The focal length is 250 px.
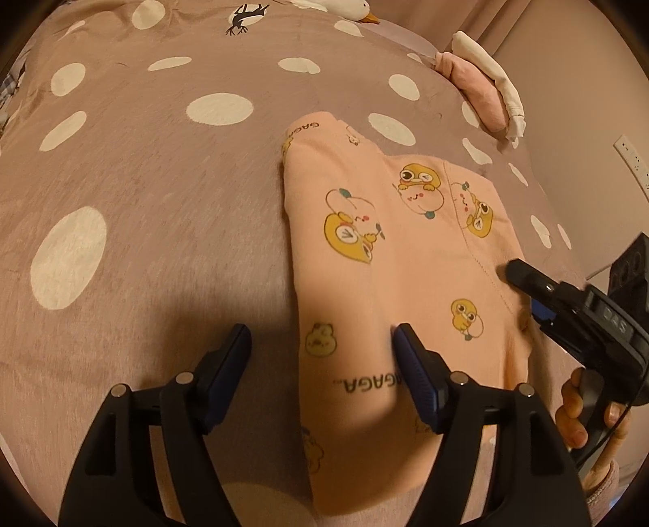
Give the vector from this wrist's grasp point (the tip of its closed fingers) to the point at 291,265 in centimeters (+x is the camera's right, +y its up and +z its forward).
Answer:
(-1.7, 3.4, 0.4)

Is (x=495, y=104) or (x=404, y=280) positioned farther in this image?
(x=495, y=104)

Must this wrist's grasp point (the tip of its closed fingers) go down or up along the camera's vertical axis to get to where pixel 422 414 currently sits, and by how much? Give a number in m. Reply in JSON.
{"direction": "down", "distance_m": 0.018}

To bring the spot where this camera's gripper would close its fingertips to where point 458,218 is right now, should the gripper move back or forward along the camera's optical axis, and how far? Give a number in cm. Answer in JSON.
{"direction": "forward", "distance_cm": 3.7}

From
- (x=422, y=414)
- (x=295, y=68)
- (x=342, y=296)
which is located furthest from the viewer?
(x=295, y=68)

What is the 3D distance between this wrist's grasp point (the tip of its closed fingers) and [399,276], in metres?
0.050

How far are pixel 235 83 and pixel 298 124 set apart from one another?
0.520 ft

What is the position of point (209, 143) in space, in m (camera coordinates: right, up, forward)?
(-0.090, 0.096, 0.165)

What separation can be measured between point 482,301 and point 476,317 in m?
0.015

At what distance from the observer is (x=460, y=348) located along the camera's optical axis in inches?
4.75

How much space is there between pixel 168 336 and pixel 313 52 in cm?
44.6

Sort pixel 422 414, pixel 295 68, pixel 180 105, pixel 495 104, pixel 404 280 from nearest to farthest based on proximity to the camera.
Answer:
pixel 422 414, pixel 404 280, pixel 180 105, pixel 295 68, pixel 495 104

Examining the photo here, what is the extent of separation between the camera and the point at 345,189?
5.42 inches

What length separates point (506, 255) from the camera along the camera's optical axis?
15.7 cm

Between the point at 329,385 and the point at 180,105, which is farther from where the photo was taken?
the point at 180,105

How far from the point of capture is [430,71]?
382 millimetres

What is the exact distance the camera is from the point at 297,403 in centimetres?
10.3

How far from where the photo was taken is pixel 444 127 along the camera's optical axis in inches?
13.44

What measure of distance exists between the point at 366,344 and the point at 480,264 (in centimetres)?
11.7

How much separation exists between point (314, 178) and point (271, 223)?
36mm

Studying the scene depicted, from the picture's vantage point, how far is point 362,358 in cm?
9.4

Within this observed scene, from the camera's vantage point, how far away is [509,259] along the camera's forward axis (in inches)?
6.11

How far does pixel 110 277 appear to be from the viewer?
9.5 cm

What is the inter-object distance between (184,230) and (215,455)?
0.384ft

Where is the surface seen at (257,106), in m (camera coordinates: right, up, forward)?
(-0.068, 0.162, 0.211)

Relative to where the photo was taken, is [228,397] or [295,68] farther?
[295,68]

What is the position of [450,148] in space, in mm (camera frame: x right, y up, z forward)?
(186, 170, 303)
